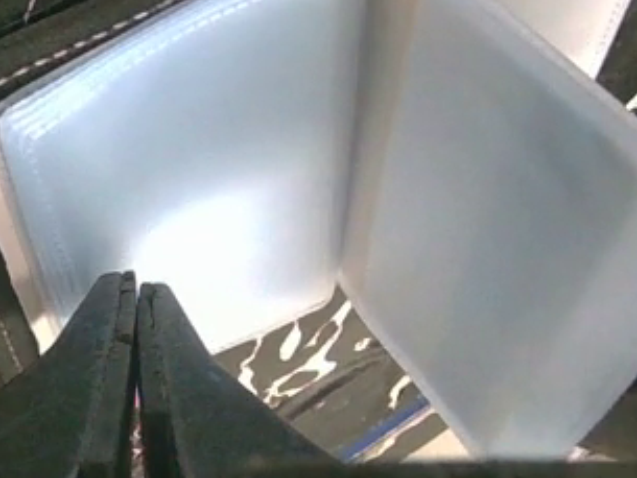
spatial distance the spot at pixel (621, 453) to the spot at pixel (450, 3) (cm): 8.3
depth to the spot at pixel (483, 157) (cm): 13.6
sensor-to-spot at pixel (621, 453) distance (cm): 16.3
extra depth of the spot at pixel (310, 428) over the spot at pixel (552, 378) (cm): 17.6
nearer the camera, the spot at pixel (140, 30) or the spot at pixel (247, 280): spot at pixel (140, 30)
